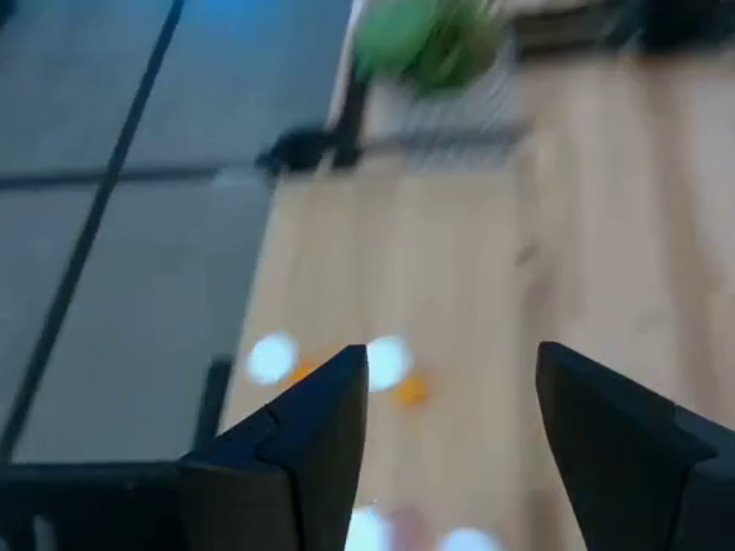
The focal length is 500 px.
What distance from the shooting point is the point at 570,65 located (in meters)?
0.55

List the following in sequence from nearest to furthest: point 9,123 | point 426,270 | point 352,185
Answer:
1. point 426,270
2. point 352,185
3. point 9,123

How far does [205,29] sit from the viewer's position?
7.004 feet

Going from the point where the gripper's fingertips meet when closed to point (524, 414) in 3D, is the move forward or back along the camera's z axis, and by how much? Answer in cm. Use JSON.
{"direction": "forward", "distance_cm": 16.9}

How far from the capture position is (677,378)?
0.39 m

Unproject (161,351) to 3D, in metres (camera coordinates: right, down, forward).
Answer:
(-0.605, 0.224, 1.509)

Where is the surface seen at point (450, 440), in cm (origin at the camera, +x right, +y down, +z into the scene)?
(4.9, 9.5, 28.3)

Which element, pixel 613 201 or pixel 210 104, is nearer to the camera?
pixel 613 201

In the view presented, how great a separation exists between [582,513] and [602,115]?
1.704ft

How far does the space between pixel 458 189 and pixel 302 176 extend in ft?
0.42

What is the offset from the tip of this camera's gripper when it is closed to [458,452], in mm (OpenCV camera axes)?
(34, 81, 171)

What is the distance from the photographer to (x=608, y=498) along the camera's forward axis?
7.3 cm

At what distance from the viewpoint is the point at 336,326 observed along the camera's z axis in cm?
33.6

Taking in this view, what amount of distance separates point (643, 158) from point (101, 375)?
61.47 inches

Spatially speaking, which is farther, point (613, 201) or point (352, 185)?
point (613, 201)

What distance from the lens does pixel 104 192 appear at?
1874mm

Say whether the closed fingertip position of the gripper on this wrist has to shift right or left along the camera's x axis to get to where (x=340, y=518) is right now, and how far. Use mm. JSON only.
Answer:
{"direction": "left", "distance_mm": 23}

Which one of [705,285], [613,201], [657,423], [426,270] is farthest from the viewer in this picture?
[613,201]

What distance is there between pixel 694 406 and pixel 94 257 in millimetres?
1815

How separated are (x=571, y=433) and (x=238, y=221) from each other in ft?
5.32

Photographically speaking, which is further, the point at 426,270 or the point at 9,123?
the point at 9,123

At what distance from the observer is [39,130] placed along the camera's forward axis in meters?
2.14

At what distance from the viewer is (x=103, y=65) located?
221.7 centimetres

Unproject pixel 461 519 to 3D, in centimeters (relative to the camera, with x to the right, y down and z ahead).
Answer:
(5.1, 13.3, 26.5)

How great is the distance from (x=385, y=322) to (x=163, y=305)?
1.41 metres

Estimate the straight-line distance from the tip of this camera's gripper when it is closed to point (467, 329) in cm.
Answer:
20.4

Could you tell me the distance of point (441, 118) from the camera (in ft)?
1.41
